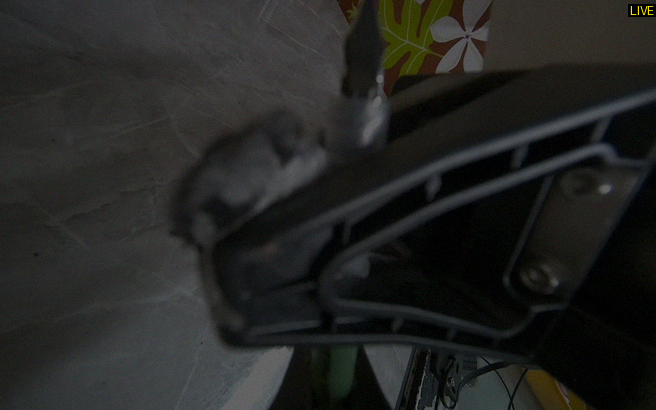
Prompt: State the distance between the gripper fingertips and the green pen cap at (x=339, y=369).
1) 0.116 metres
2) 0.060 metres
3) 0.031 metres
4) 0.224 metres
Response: 3)

